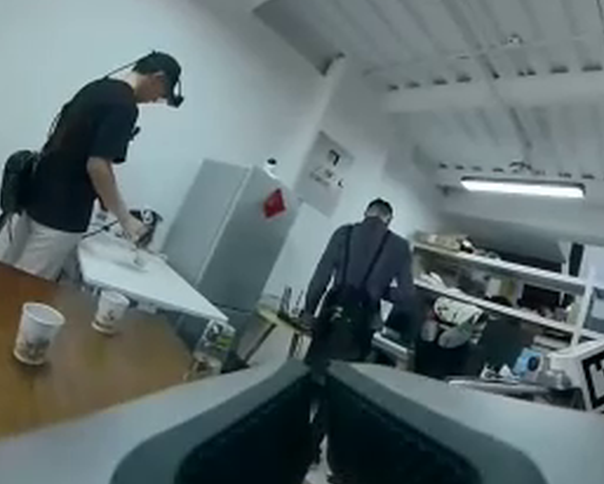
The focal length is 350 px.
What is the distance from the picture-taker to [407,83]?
9.267 feet

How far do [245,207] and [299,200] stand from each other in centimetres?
43.9

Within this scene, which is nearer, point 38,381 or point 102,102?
point 38,381

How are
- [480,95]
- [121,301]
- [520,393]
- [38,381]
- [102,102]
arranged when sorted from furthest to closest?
[480,95] → [102,102] → [121,301] → [38,381] → [520,393]

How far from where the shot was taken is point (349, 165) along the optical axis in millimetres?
2971

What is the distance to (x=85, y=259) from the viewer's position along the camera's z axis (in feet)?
4.111

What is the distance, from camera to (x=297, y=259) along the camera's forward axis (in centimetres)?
286.1

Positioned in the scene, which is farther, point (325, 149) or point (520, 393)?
point (325, 149)

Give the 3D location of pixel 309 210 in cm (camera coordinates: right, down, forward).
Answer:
(5.5, -25.0, 280.9)

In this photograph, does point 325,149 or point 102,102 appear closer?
point 102,102

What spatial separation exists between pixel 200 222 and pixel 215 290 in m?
0.415

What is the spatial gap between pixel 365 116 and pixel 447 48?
969mm

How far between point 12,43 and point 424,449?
8.176 feet

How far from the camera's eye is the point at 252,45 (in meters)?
2.425

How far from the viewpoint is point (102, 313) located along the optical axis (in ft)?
2.632

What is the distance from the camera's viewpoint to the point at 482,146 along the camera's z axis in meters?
3.292

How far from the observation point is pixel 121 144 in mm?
1283

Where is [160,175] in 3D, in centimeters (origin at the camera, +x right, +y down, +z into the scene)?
(-93.9, -42.8, 223.8)

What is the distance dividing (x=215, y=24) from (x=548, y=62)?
233.3 centimetres

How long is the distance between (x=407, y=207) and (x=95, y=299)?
355.7cm

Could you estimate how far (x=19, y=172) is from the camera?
120.6 centimetres

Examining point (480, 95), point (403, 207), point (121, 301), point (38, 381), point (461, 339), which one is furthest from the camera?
point (403, 207)

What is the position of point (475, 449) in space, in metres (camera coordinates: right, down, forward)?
(0.040, 0.050, 0.074)
